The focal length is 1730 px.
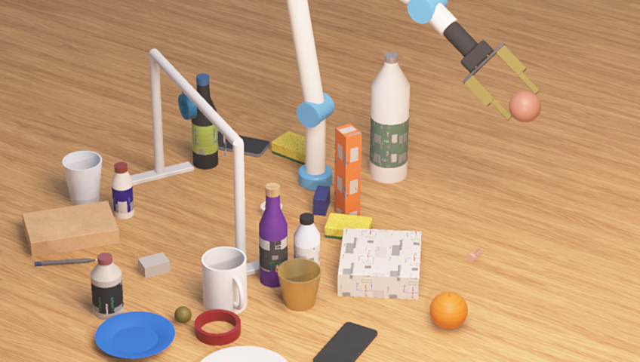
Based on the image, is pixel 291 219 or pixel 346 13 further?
pixel 346 13

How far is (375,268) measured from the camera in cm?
361.5

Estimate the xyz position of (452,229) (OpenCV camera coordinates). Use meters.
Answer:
(0.294, 0.108, 3.851)

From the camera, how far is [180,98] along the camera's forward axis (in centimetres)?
378.7

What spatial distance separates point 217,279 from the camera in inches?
138.50

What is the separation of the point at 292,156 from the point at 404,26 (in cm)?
79.3

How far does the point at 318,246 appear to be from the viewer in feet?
11.91

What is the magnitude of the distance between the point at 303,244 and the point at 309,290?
112 millimetres

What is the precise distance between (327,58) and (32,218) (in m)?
1.08

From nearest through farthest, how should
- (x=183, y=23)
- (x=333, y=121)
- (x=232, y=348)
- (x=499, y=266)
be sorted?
(x=232, y=348)
(x=499, y=266)
(x=333, y=121)
(x=183, y=23)

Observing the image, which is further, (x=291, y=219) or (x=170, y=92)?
(x=170, y=92)

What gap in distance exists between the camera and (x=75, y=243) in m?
3.76

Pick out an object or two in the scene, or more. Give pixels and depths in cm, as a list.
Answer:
- bottle (204, 130): 401.8 cm

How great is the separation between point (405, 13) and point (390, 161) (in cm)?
91.7

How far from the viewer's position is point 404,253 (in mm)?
3668

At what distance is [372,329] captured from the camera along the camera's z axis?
3.51 m

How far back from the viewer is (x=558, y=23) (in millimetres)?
4755

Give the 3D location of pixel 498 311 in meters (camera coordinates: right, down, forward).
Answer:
(0.369, 0.269, 3.583)
